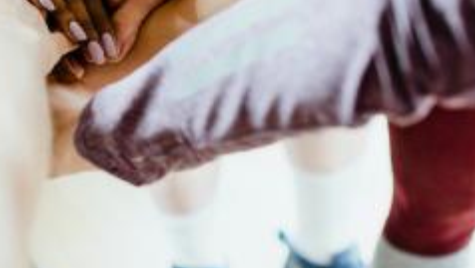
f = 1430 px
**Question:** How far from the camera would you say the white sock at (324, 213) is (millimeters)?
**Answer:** Roughly 2221 mm.

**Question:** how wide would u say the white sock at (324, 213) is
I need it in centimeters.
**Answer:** I'd say 9.4 cm.

